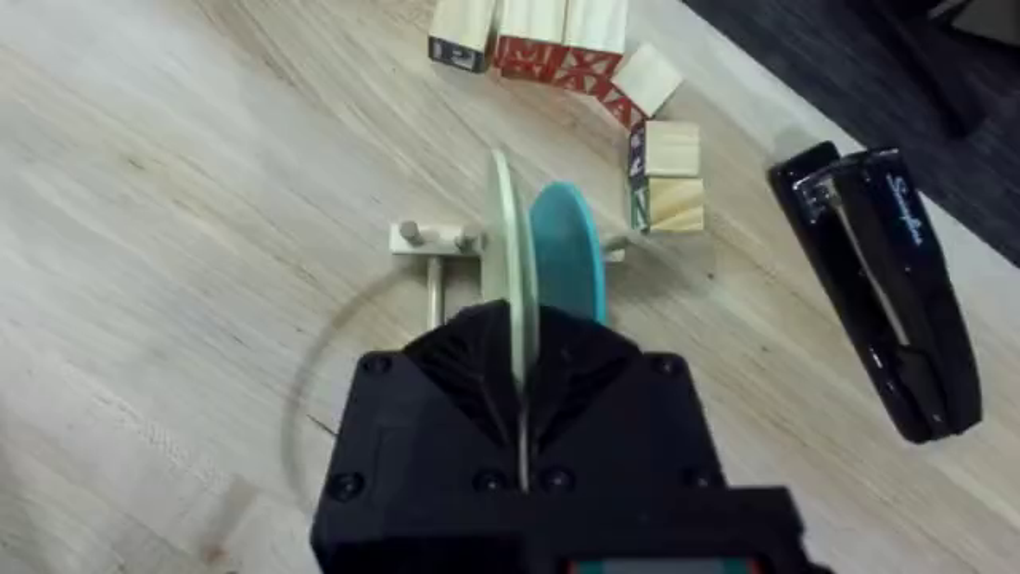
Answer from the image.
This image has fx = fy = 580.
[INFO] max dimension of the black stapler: 17.5 cm
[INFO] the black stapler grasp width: 6.4 cm
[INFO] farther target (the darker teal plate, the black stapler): the black stapler
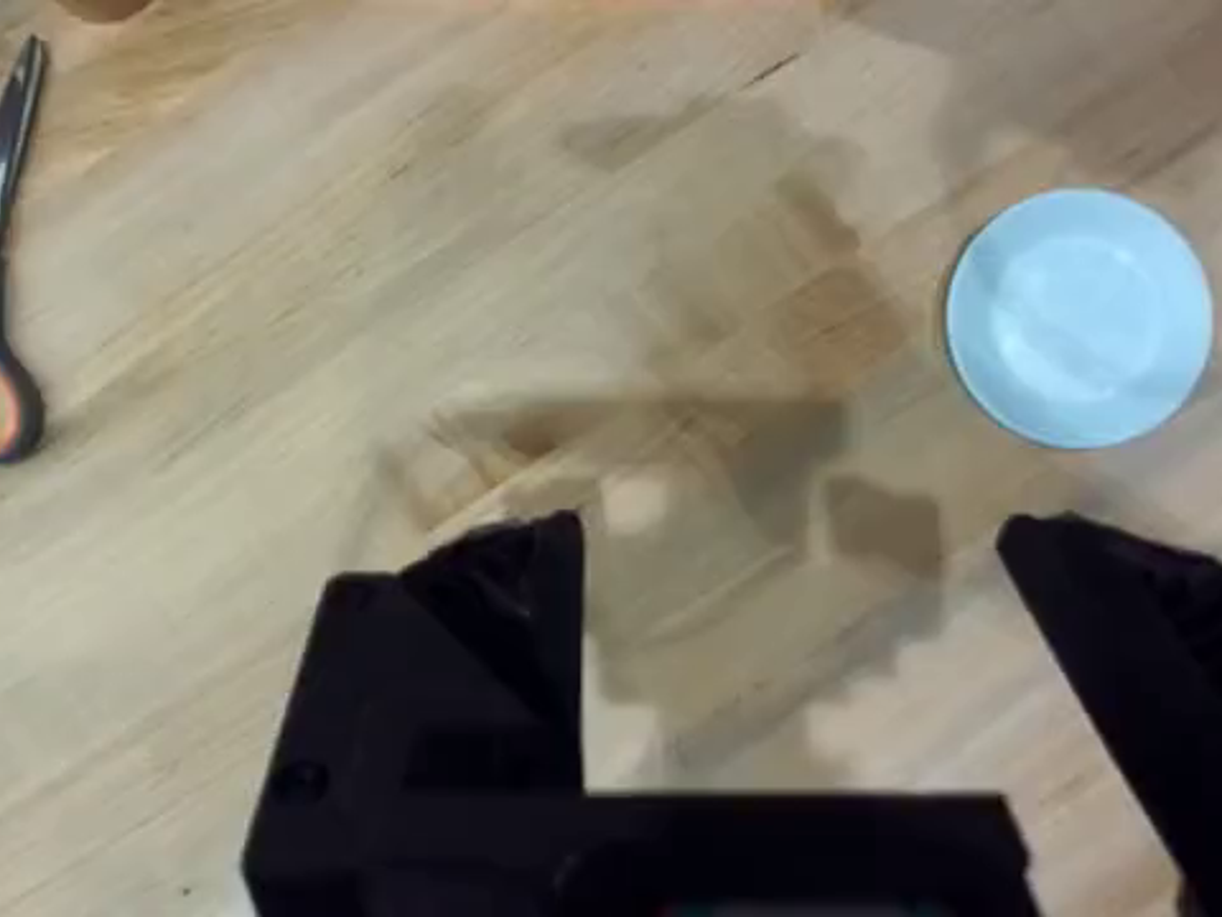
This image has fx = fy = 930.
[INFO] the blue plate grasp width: 11.7 cm
